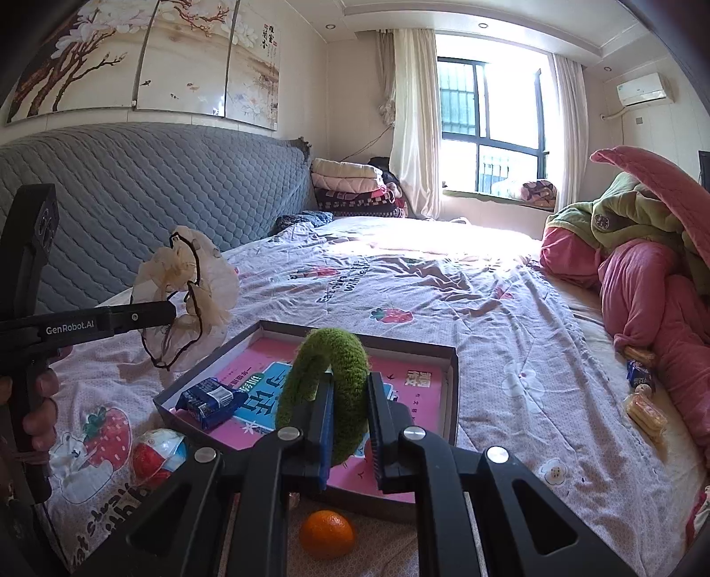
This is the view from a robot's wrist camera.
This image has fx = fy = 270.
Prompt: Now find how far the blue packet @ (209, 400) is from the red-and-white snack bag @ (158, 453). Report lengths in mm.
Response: 91 mm

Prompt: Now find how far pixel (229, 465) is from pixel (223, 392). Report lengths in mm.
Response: 228 mm

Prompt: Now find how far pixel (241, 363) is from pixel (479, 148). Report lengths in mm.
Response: 3637 mm

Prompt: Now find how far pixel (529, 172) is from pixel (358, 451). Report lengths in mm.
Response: 3799 mm

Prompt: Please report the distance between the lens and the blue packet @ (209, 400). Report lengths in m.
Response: 0.247 m

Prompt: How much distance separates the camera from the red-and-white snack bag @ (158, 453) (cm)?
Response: 16.0 cm

